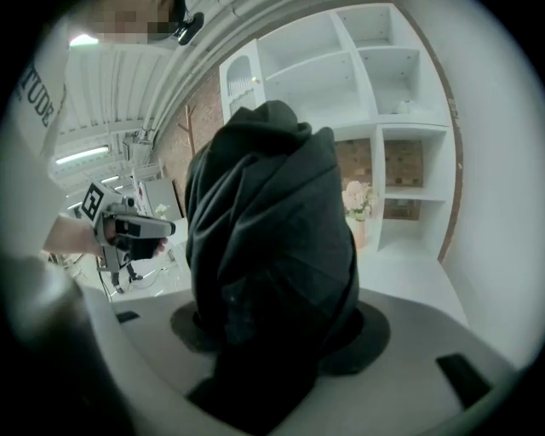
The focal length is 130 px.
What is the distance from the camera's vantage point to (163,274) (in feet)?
4.996

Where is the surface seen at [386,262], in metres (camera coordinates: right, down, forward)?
(0.440, 0.180, 0.400)

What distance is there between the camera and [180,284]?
1.329 m

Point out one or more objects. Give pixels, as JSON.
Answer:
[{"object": "folded black umbrella", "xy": [268, 229]}, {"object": "white counter", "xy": [409, 272]}, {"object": "brick wall", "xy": [404, 161]}]

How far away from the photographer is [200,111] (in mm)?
1144

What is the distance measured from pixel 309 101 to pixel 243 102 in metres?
0.360

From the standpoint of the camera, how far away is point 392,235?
514 mm

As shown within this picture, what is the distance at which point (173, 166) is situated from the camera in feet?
6.405

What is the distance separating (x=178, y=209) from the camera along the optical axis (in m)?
2.130

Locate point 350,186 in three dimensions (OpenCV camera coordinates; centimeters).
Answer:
(28.9, -11.5, 44.5)

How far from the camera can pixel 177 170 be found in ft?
6.192

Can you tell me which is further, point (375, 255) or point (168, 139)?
point (168, 139)

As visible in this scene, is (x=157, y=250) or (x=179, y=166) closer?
(x=157, y=250)

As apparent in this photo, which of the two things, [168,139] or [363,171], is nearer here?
[363,171]

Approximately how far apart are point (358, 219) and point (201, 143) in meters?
1.704

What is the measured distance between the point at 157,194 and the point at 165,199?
181 mm

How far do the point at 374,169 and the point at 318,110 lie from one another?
1.410 ft

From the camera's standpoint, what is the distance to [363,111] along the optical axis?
1.454 ft
